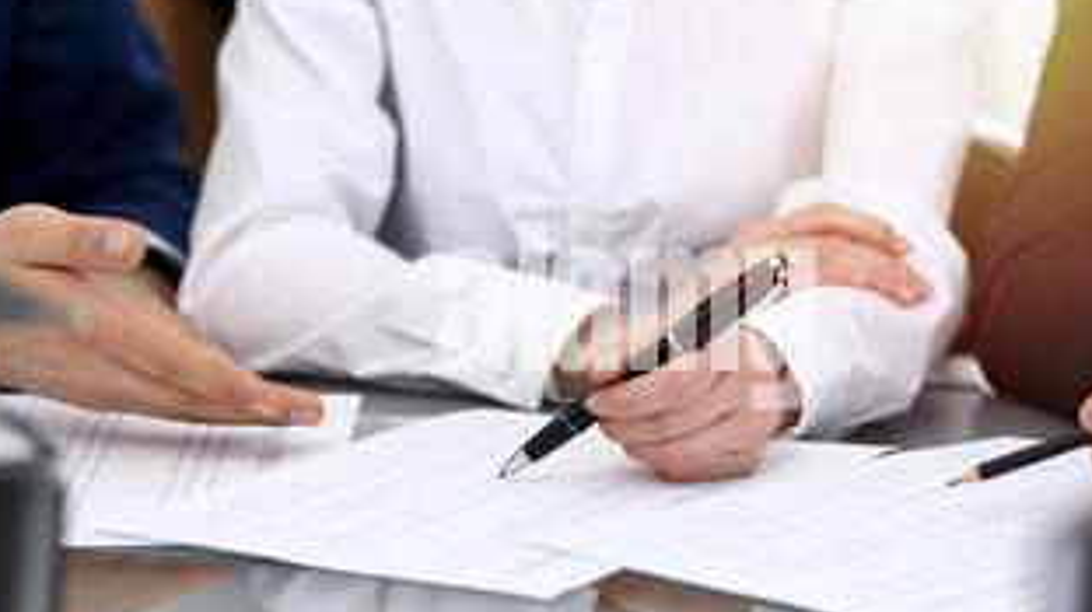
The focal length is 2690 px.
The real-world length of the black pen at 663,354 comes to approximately 14.8 cm.
